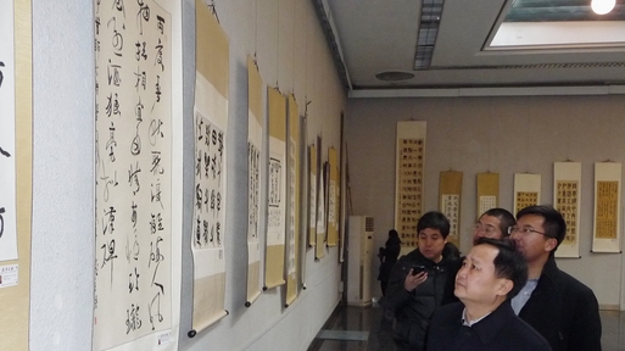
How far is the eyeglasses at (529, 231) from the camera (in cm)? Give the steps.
Edges: (510, 234), (554, 237)
True span ≈ 17.7 cm
Apparent span = √((554 - 510)² + (237 - 234)²) = 44 px
Focal length ≈ 630 px
Depth = focal length × true span / apparent span = 630 × 17.7 / 44 = 253.4 cm
